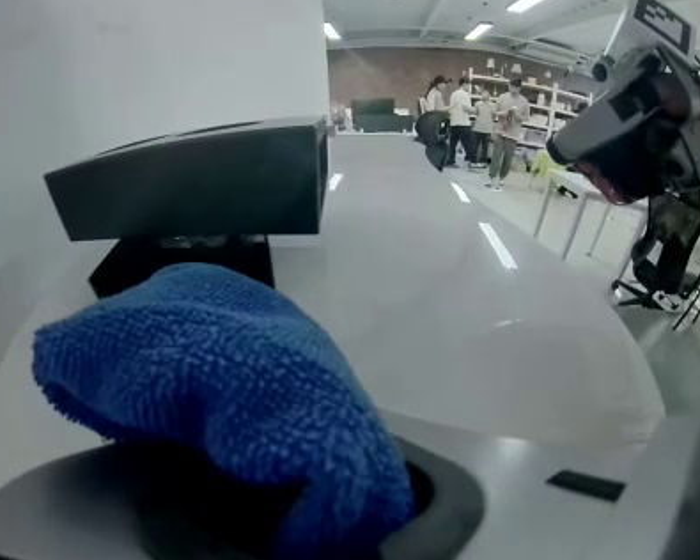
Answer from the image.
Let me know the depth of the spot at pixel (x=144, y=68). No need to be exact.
29 centimeters.
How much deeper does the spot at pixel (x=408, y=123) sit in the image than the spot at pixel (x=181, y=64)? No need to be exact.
284 centimeters.
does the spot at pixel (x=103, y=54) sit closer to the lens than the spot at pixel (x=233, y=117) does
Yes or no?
Yes.
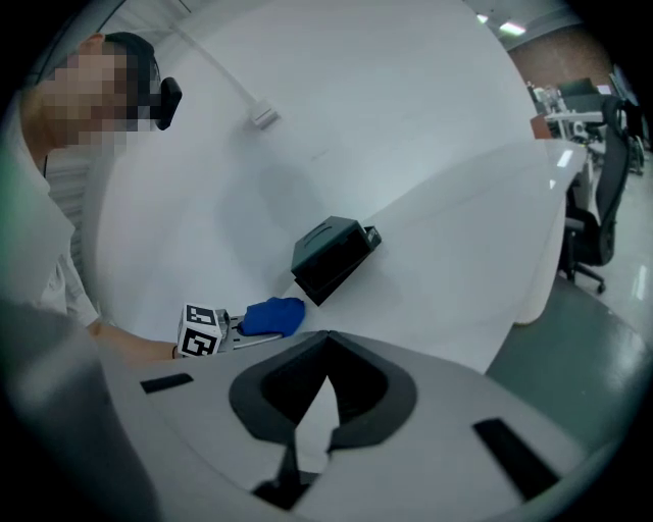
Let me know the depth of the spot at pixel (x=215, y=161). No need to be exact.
48 centimeters.
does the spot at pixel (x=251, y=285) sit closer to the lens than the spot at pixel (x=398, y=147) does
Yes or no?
No.
